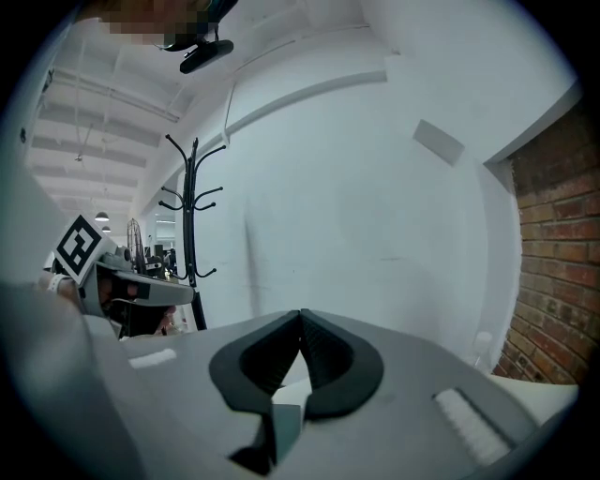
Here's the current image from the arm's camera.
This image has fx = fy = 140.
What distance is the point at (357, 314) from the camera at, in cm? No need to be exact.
~60cm.
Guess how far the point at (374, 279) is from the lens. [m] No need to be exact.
~0.58m.
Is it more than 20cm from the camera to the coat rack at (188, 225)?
Yep.
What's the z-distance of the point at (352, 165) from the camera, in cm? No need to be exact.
~63cm.
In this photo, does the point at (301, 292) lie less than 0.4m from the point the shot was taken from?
Nope.
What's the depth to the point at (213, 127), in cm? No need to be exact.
~103cm.
